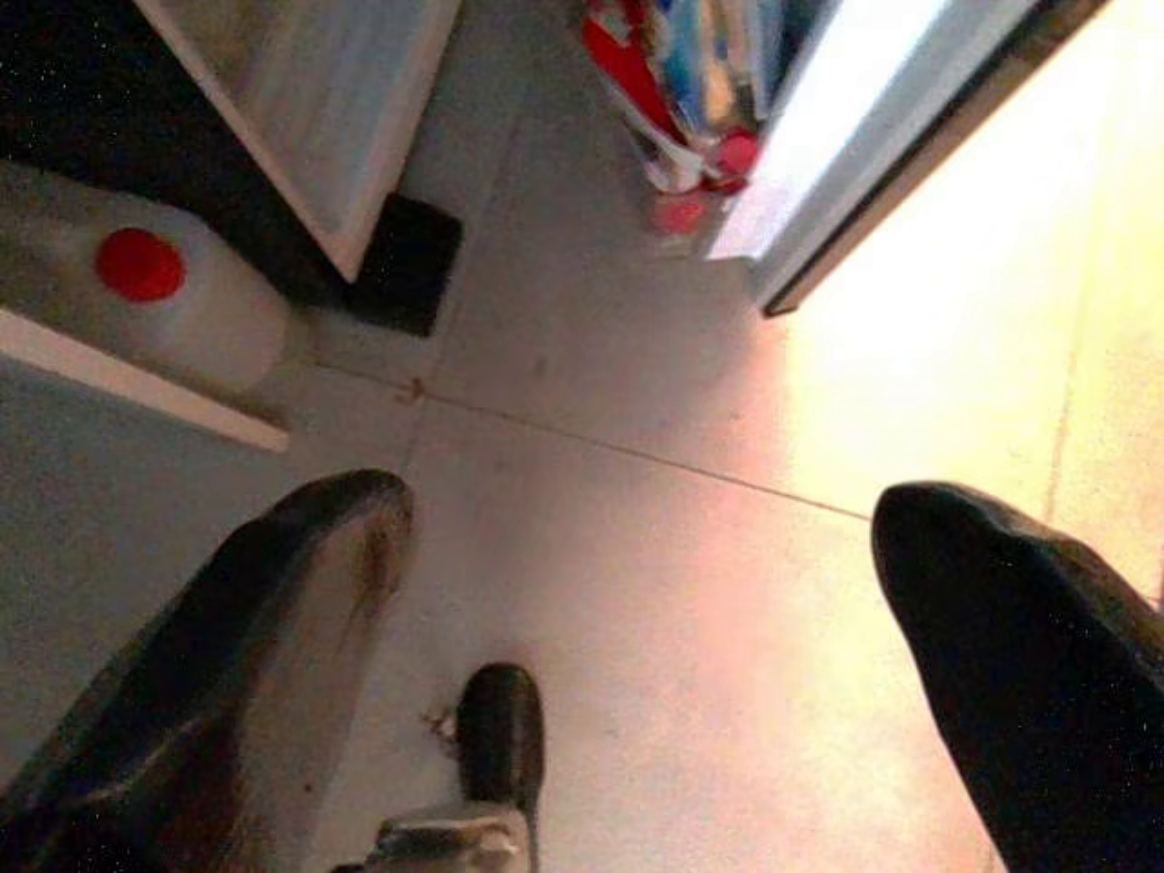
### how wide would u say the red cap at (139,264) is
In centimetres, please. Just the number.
5

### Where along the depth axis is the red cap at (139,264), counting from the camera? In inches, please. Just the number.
17

